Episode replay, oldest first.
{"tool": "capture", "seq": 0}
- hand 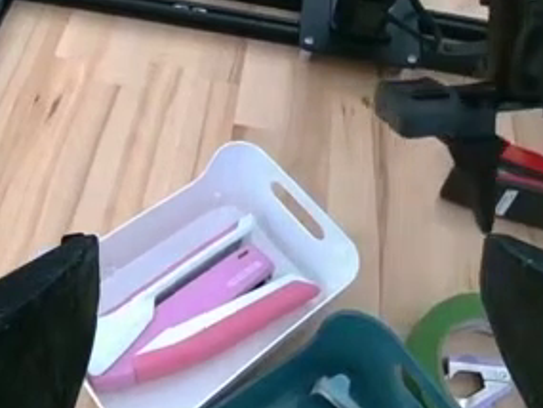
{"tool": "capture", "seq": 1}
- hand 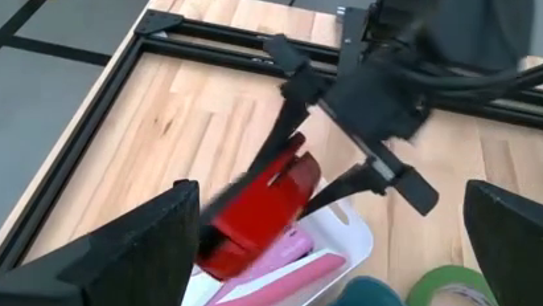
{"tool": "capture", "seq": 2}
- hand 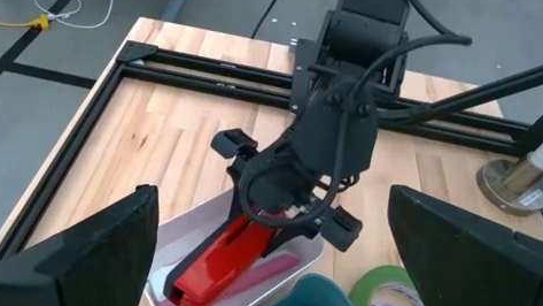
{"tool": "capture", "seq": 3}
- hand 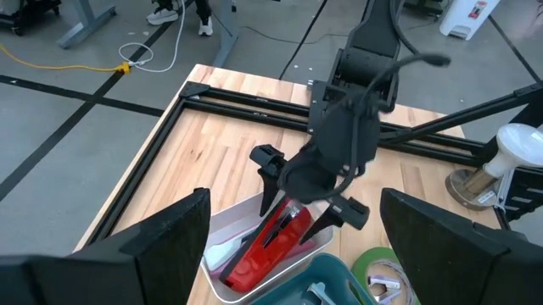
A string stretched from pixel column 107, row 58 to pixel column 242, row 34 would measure 120 cm.
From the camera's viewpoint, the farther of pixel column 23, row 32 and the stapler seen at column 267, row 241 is pixel column 23, row 32.
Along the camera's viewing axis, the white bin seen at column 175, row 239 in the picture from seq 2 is 46 cm out.
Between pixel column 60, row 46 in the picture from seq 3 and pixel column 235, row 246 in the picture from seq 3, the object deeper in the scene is pixel column 60, row 46 in the picture from seq 3.
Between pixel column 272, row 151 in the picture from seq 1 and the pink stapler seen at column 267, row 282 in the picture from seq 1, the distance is 16 cm.
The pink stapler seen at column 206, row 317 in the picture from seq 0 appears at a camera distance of 44 cm.
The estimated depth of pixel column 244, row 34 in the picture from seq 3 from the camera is 264 cm.
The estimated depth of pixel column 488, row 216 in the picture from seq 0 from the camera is 39 cm.
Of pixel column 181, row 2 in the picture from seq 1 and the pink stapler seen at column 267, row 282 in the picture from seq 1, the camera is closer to the pink stapler seen at column 267, row 282 in the picture from seq 1.
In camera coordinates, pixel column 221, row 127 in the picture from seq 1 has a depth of 60 cm.
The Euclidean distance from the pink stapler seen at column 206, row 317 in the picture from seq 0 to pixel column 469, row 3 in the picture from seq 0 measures 51 cm.
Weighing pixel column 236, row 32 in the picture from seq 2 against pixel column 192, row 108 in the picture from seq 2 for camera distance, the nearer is pixel column 192, row 108 in the picture from seq 2.
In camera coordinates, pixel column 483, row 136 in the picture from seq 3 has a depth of 190 cm.
